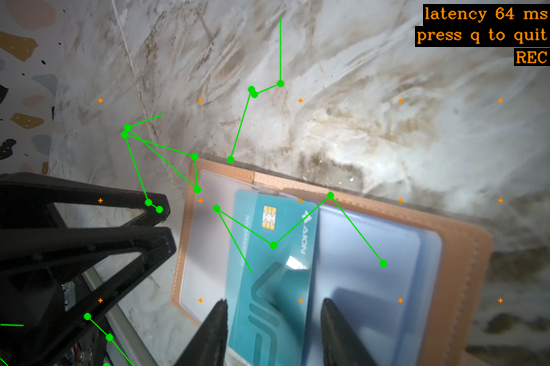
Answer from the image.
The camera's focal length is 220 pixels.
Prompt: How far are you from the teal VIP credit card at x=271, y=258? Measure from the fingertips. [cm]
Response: 2.3

